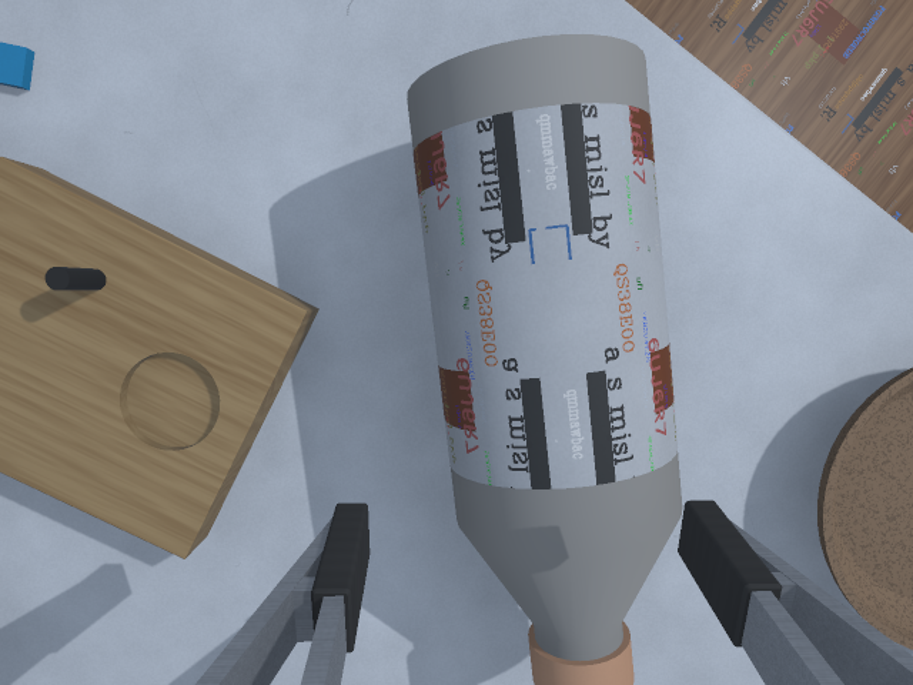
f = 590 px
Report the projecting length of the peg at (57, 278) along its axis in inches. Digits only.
0.7

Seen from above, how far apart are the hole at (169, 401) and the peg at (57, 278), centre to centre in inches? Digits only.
1.7

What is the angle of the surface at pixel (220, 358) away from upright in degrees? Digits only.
90

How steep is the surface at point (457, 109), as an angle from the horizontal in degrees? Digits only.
38

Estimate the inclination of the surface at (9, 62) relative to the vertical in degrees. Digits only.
90

